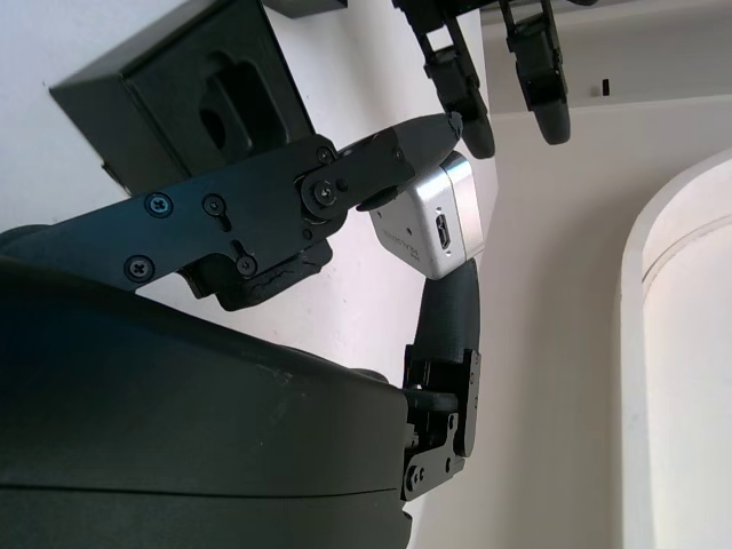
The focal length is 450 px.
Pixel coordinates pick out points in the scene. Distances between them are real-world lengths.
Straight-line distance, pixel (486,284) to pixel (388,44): 54.2 cm.
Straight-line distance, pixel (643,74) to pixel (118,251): 143.8 cm.
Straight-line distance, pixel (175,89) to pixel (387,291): 31.9 cm.
